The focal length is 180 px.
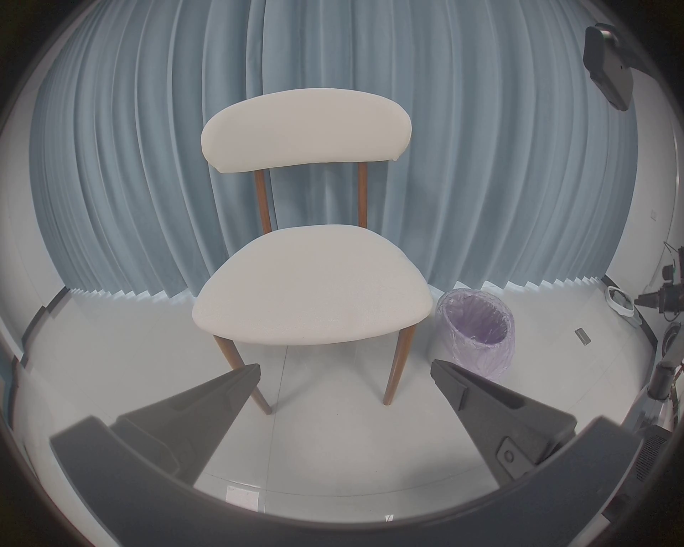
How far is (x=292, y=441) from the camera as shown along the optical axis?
416 millimetres

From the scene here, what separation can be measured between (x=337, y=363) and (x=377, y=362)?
14.1 centimetres

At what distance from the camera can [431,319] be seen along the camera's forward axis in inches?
30.54

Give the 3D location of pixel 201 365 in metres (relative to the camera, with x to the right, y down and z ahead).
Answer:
(-0.543, 0.353, 0.566)

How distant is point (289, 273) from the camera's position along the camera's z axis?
0.318 meters

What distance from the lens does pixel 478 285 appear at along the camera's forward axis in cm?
85.0

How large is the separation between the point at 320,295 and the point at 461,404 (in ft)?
0.755

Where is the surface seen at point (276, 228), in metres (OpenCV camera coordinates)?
(-0.237, -0.168, 0.640)

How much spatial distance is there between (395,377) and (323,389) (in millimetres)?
278

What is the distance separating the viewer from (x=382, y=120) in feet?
1.051

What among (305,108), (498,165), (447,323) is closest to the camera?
(305,108)

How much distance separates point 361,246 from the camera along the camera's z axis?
0.399m

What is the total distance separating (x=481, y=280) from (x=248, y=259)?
104.2 cm

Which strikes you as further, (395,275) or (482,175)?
(482,175)

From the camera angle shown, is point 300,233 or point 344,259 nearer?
point 344,259

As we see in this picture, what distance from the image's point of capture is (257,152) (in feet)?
1.115

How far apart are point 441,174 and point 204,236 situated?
921mm

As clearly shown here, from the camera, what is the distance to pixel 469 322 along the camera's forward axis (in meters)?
0.555

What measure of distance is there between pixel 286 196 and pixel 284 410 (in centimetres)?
70.0

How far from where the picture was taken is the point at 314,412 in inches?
19.38

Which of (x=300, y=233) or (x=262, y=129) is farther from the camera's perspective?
(x=300, y=233)

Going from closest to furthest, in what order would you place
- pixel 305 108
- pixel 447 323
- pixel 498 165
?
pixel 305 108 → pixel 447 323 → pixel 498 165

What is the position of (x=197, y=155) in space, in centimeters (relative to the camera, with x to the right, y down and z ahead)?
(-51.9, -43.0, 48.6)
